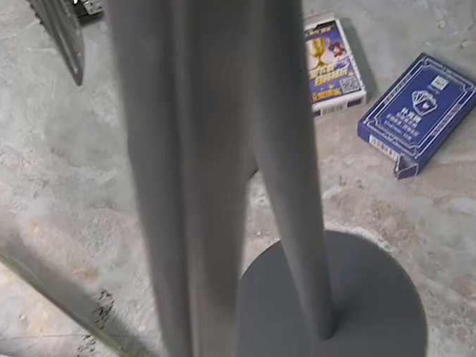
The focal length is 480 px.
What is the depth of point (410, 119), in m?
0.406
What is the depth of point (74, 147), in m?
0.467
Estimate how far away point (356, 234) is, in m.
0.383
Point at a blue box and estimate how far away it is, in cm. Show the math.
Position in the image: (431, 96)
Opposite edges: (388, 89), (445, 138)
Size in pixels = √((445 - 388)² + (138 - 89)²) = 75 px
Actual size ≈ 6.2 cm
Distance from the camera = focal length × actual size / size in pixels = 480 × 6.2 / 75 = 39.7 cm
